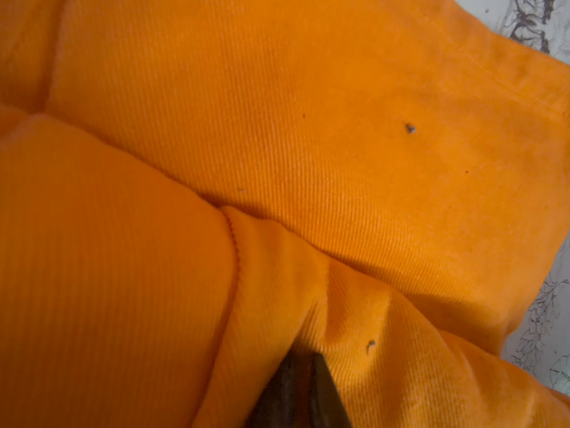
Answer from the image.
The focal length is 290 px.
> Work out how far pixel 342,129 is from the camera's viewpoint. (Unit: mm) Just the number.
105
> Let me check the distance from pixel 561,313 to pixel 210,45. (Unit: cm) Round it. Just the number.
29
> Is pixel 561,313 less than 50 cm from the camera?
Yes
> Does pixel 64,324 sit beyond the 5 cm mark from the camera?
Yes
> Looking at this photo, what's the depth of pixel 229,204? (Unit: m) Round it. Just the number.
0.10
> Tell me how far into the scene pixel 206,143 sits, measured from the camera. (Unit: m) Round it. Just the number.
0.09
